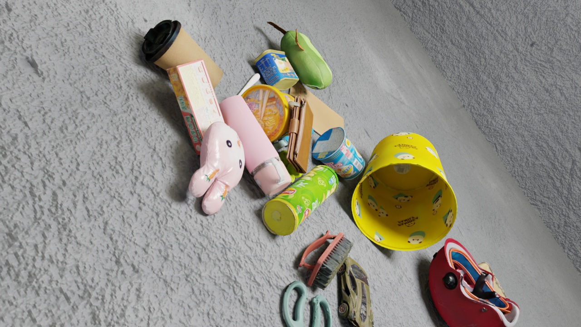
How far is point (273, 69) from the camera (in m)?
1.01
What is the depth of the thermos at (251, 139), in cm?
78.7
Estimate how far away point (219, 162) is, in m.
0.67
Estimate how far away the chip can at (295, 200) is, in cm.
83.5
